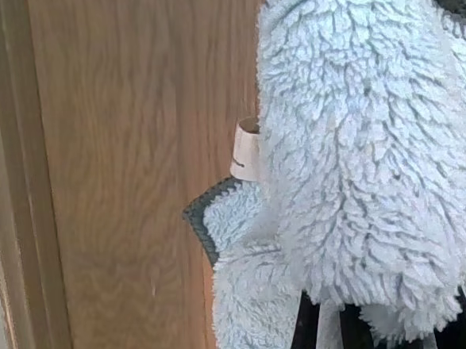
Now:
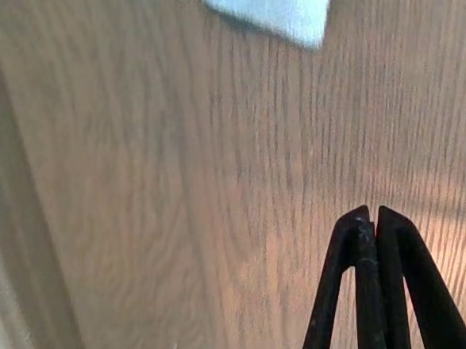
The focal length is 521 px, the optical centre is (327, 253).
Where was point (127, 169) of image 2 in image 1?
[128, 105]
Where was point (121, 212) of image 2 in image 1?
[118, 146]
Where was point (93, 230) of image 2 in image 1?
[90, 164]
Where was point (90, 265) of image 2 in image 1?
[82, 199]
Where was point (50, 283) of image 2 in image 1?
[44, 212]
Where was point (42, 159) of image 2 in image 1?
[52, 92]
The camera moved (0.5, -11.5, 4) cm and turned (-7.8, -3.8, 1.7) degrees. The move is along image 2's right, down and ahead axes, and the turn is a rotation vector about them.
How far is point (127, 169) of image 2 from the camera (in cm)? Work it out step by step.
Same point in image 1: (128, 105)
Lens distortion: small
Corrected for the turn = (128, 105) rotated by (7.8, 3.8, -1.7) degrees = (153, 35)
Disparity in y = 35 − 169 = -134 px
Pixels from centre = 35 − 253 = -218 px
Depth = (focal length × move down − pixels from centre × move ahead) ÷ disparity = (521 × (-11.5) − (-218) × 4) ÷ (-134) = (-5991.5 − (-872)) ÷ (-134) = -5119.5 ÷ (-134) = 38.2 cm
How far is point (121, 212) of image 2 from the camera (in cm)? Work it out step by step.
Same point in image 1: (118, 146)
Lens distortion: small
Corrected for the turn = (118, 146) rotated by (7.8, 3.8, -1.7) degrees = (146, 79)
Disparity in y = 79 − 212 = -133 px
Pixels from centre = 79 − 253 = -174 px
Depth = (focal length × move down − pixels from centre × move ahead) ÷ disparity = (521 × (-11.5) − (-174) × 4) ÷ (-133) = (-5991.5 − (-696)) ÷ (-133) = -5295.5 ÷ (-133) = 39.8 cm
